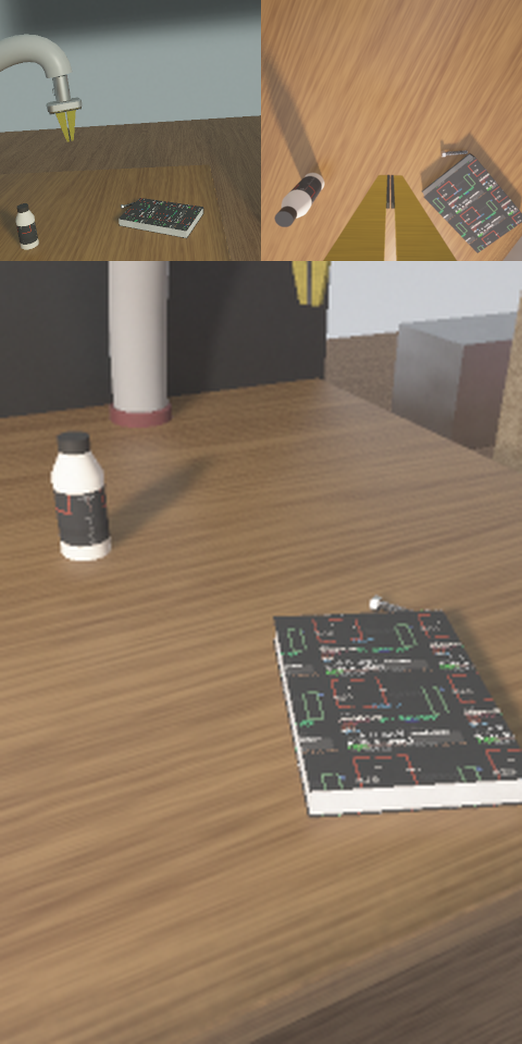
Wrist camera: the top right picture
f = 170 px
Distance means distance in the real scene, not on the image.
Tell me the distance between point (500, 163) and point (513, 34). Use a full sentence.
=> The distance separating point (500, 163) and point (513, 34) is roughly 27.3 centimeters.
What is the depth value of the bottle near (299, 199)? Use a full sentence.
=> From where the picture was taken, the bottle near (299, 199) is about 30.5 centimeters away.
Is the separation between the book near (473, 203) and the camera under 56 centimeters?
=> Yep.
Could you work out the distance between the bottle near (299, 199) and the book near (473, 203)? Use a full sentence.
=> The actual distance between the bottle near (299, 199) and the book near (473, 203) is close to 36.3 centimeters.
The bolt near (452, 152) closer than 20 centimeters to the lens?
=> Nope.
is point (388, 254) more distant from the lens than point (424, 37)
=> Yep.
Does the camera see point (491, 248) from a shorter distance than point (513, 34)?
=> Nope.
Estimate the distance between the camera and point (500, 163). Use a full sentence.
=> In camera coordinates, point (500, 163) has a depth of 39.7 centimeters.
